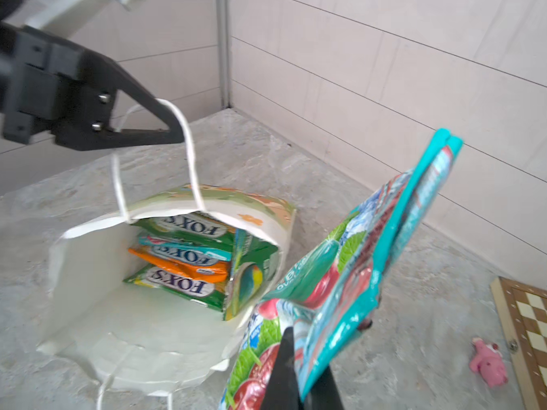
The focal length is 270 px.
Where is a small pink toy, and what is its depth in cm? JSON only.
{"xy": [487, 363], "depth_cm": 41.2}
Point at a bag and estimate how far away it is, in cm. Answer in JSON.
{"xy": [328, 324], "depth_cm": 7.6}
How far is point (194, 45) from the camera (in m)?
0.77
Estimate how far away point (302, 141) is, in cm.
81.2
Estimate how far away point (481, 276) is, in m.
0.56
